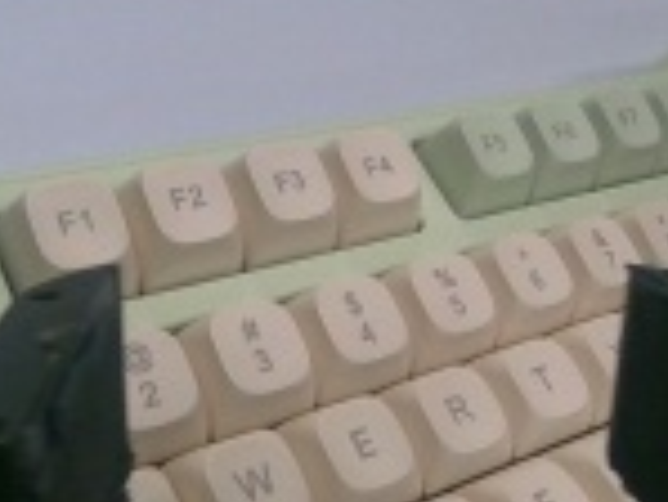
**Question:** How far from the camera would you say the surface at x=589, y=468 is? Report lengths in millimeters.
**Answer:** That's 155 millimeters.

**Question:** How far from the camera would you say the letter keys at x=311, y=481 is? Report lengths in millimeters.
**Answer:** That's 138 millimeters.

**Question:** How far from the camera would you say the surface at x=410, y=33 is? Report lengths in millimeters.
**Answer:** That's 280 millimeters.

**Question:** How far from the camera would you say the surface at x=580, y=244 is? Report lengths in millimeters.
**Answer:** That's 183 millimeters.

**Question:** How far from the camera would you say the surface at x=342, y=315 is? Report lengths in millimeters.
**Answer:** That's 152 millimeters.

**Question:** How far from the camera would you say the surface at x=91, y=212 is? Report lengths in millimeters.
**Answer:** That's 144 millimeters.

